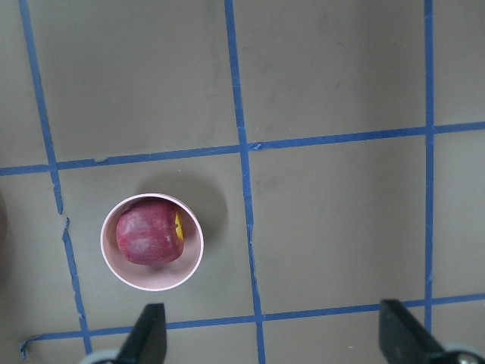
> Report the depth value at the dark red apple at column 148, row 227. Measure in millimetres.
Estimated at 391 mm.
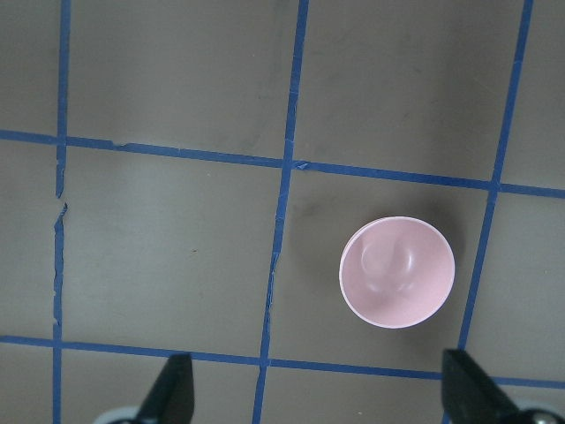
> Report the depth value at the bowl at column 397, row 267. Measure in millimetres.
Estimated at 474 mm.
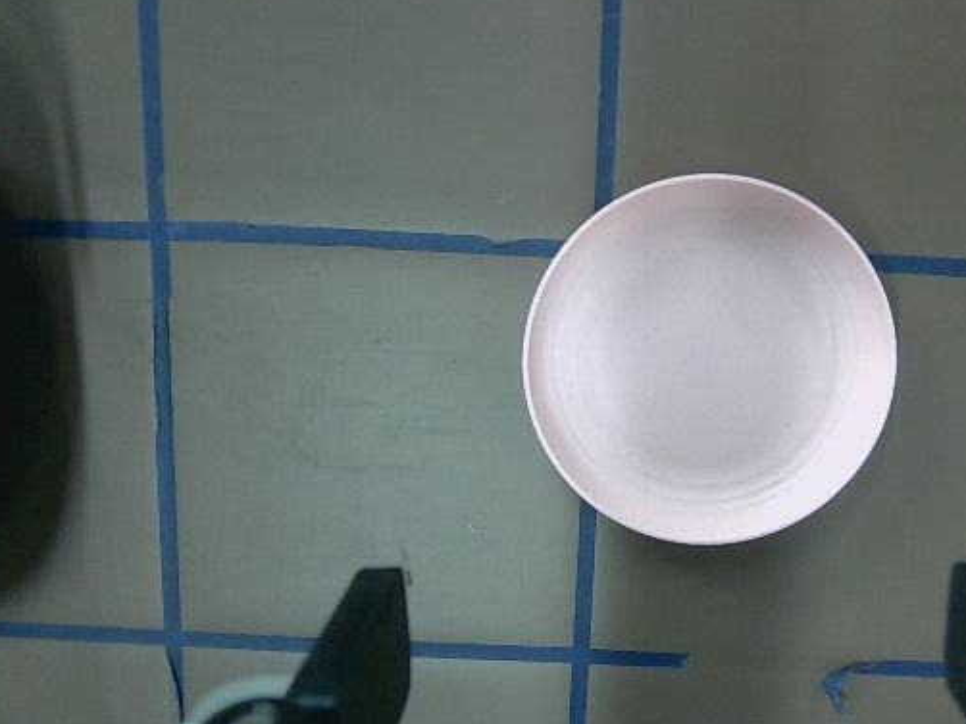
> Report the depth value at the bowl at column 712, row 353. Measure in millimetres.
Estimated at 498 mm.
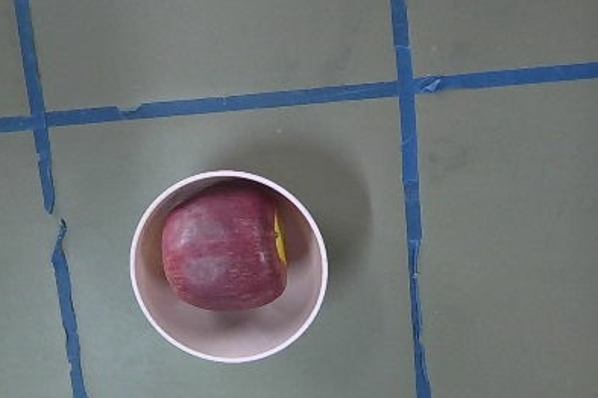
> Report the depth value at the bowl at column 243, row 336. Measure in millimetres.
Estimated at 452 mm.
